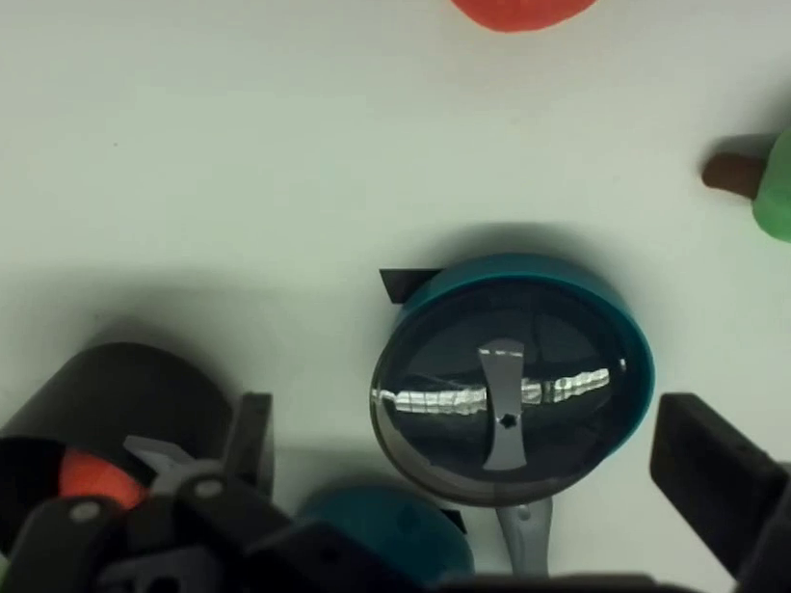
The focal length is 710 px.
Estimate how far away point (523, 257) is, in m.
0.292
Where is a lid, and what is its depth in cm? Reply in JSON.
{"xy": [514, 370], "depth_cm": 28.7}
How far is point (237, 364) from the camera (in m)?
0.358
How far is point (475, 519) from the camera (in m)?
0.389
